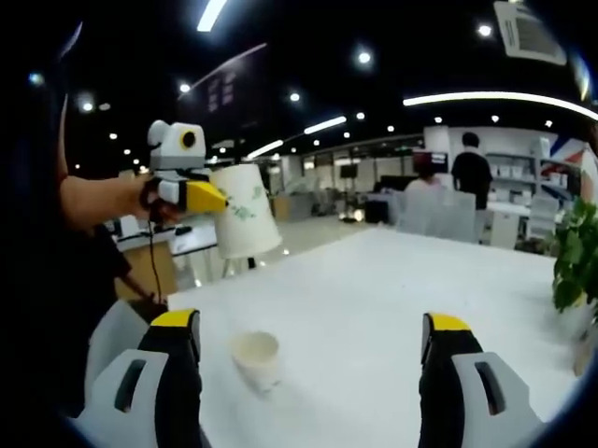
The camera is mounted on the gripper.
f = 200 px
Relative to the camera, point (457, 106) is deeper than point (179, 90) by 3.2 ft.
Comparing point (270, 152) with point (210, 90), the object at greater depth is point (270, 152).
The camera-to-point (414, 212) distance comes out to 3.5 ft.
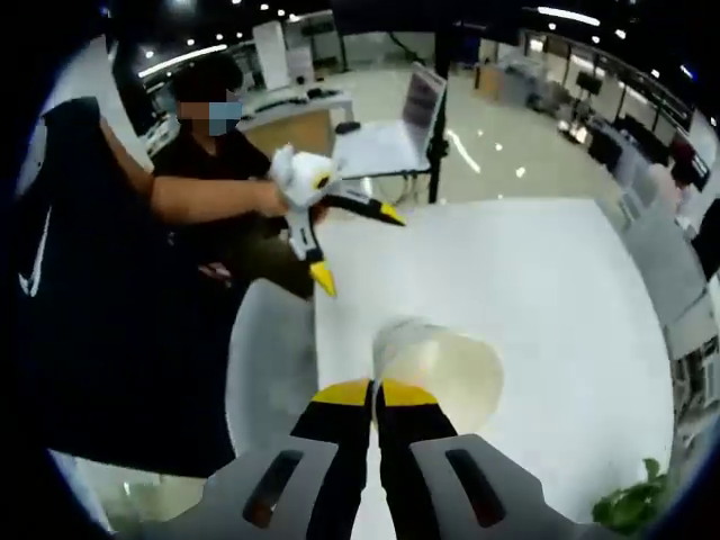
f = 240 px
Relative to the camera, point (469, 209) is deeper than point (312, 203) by 1.2 ft.
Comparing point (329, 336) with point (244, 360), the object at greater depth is point (329, 336).
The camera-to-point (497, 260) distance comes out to 1.9 ft.
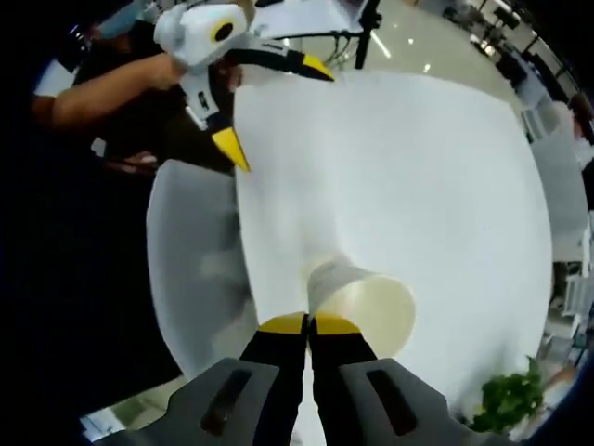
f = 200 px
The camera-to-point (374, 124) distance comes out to 1.3 ft.
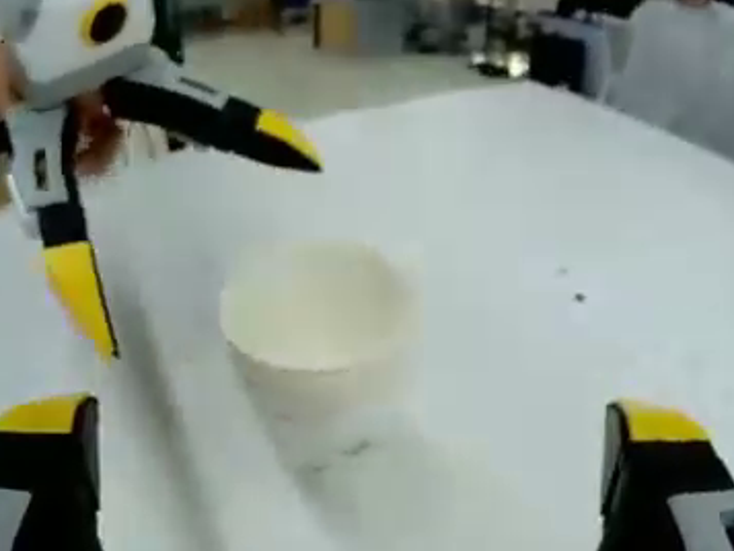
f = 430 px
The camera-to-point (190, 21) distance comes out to 16.7 ft.
